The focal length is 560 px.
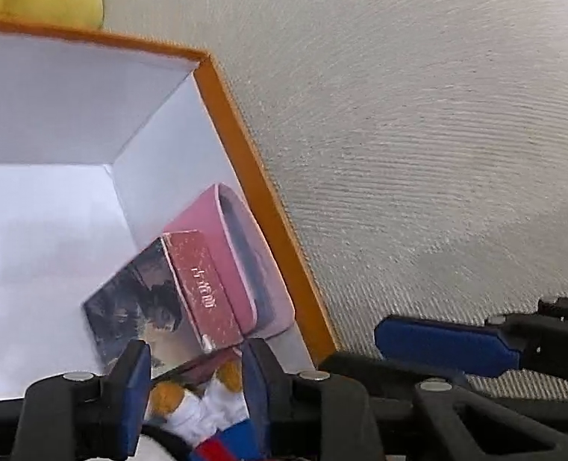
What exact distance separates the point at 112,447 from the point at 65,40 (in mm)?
175

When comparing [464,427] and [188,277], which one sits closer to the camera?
[464,427]

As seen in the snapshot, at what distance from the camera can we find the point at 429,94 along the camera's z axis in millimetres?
270

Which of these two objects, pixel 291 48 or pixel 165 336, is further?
pixel 291 48

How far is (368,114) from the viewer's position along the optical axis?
0.279 metres

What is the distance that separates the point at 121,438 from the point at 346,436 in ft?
0.141

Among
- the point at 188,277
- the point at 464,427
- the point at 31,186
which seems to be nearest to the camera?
the point at 464,427

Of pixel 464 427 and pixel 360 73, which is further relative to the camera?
pixel 360 73

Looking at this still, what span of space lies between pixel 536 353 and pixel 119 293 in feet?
0.586

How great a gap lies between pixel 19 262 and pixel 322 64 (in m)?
0.191

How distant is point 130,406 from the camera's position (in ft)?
0.335

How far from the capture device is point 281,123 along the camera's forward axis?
0.290 metres

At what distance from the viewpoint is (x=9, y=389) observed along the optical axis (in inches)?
8.96

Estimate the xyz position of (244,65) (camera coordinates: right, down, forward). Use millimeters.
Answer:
(-21, -92, 297)

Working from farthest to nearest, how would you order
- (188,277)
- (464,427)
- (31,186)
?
(31,186) > (188,277) > (464,427)

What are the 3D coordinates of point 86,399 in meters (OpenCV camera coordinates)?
(-0.038, 0.033, 0.099)

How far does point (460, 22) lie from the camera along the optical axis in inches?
10.50

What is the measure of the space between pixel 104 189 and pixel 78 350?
10.2 cm

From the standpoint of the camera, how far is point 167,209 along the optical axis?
29.2 cm

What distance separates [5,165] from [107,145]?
60 mm

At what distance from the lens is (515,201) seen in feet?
0.863

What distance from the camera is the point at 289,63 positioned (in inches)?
11.42

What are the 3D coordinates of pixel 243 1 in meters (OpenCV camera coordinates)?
(-0.020, -0.132, 0.300)
